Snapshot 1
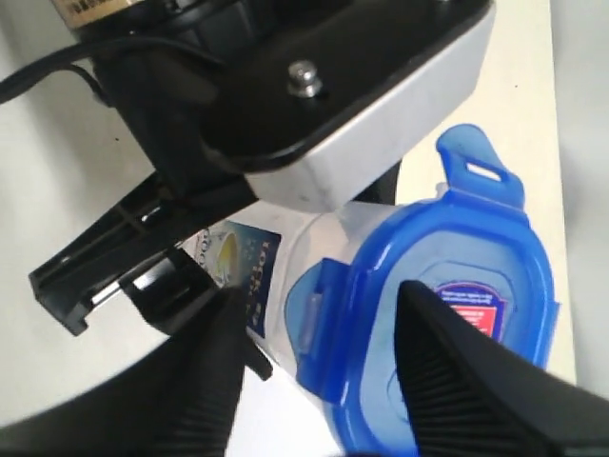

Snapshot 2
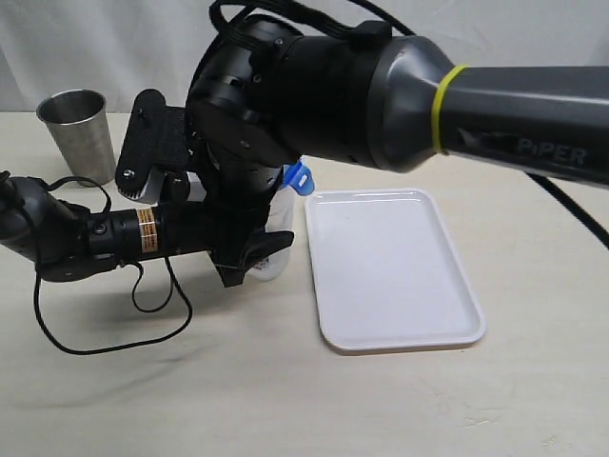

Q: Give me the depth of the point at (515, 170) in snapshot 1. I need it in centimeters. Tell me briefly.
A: Close to 42.8 cm.
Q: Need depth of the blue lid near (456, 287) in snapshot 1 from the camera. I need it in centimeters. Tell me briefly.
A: About 13.0 cm from the camera.
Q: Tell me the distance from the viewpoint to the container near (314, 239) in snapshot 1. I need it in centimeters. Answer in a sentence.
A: That's 13.5 cm.
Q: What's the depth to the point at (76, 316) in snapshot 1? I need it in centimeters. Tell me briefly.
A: Looks like 14.4 cm.
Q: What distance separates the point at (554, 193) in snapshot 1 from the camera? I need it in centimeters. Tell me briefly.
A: Roughly 46.6 cm.
